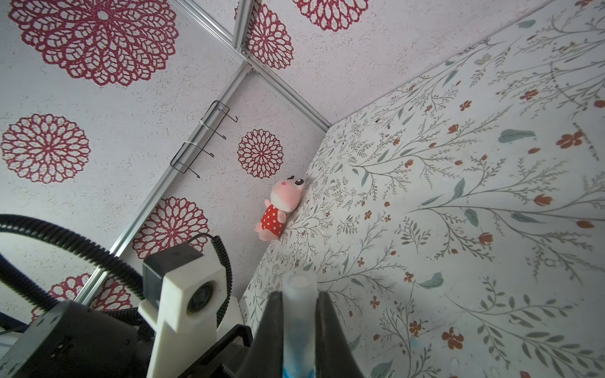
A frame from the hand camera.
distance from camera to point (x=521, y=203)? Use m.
0.199 m.
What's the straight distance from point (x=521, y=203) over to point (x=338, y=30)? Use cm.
It's about 50.8 cm.
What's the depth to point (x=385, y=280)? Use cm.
It's roughly 27.6 cm from the lens.
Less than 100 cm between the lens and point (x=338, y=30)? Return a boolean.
true
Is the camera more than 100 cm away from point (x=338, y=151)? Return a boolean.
false
